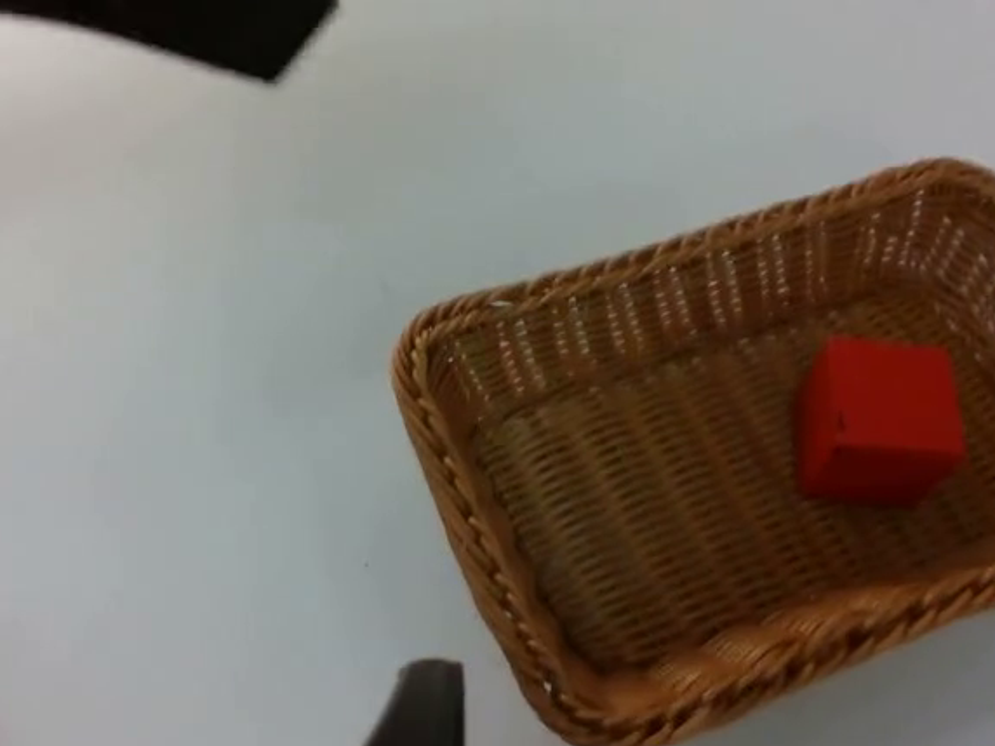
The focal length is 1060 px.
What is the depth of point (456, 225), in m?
0.529
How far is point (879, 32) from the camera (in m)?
0.602
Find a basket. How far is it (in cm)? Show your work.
Location: (599, 409)
Edges: (687, 235), (819, 677)
Apparent size = sqrt((819 - 687)^2 + (677 - 235)^2) = 461 px
Physical size: about 18.7 cm
Depth = focal length * physical size / apparent size = 1060 * 18.7 / 461 = 43.0 cm
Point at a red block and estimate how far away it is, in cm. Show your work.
Location: (881, 426)
Edges: (797, 415), (963, 428)
Apparent size = sqrt((963 - 797)^2 + (428 - 415)^2) = 167 px
Physical size: about 6.4 cm
Depth = focal length * physical size / apparent size = 1060 * 6.4 / 167 = 40.6 cm
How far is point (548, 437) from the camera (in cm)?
45.8
